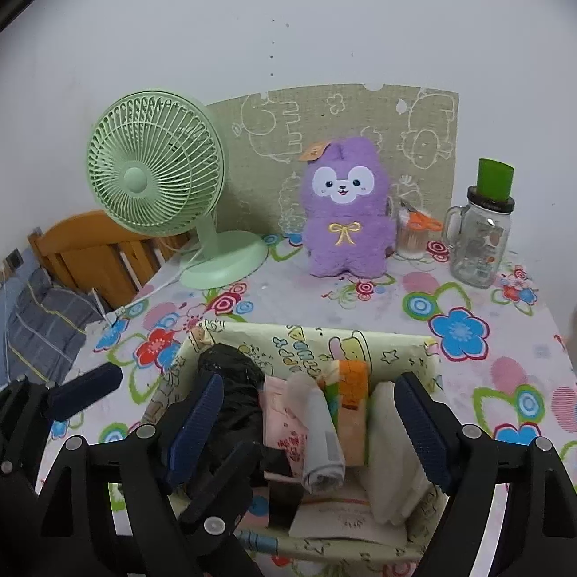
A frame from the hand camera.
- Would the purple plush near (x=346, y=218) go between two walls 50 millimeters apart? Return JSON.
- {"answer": false}
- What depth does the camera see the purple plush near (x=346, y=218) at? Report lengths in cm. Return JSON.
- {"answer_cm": 36.5}
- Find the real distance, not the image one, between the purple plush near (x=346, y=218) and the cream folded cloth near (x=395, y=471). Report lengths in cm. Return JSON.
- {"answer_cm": 32.2}
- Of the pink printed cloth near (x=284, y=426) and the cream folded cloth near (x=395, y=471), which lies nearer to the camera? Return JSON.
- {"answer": "cream folded cloth"}
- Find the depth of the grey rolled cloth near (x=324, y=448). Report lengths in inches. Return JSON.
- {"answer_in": 5.1}
